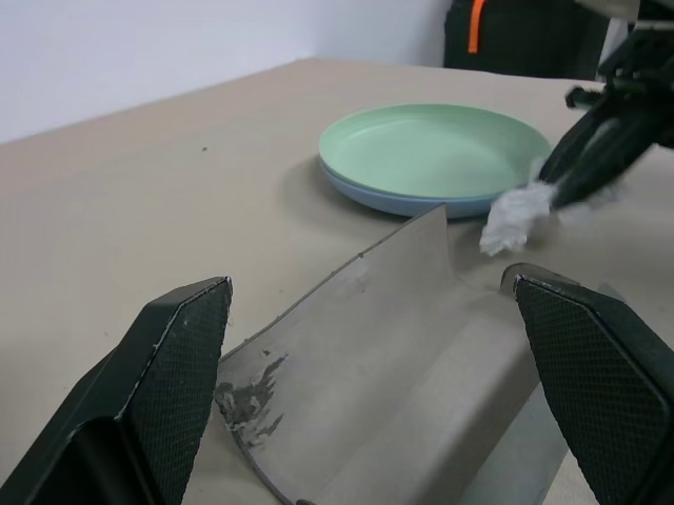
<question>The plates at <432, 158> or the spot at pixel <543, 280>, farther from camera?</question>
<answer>The more distant is the plates at <432, 158>.</answer>
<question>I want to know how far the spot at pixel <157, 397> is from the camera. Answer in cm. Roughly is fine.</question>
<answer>7 cm from the camera.</answer>
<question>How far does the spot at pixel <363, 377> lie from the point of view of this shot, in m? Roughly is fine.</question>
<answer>The depth is 0.20 m.</answer>
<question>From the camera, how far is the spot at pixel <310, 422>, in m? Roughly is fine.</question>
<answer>0.18 m, roughly.</answer>
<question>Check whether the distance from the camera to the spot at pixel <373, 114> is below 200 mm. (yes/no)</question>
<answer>No.</answer>
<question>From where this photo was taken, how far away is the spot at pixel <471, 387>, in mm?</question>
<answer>183 mm, roughly.</answer>
